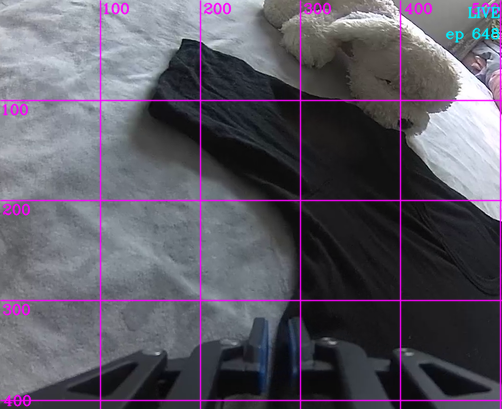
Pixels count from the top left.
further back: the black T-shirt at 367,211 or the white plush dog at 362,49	white plush dog
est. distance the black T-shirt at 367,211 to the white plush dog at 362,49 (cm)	19.2
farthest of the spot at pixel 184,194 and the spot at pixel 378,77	spot at pixel 378,77
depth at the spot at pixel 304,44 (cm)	34.3
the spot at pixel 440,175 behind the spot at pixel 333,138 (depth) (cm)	8.6
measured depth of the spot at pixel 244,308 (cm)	16.5
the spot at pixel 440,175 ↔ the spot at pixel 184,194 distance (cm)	31.6
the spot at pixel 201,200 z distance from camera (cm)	19.3
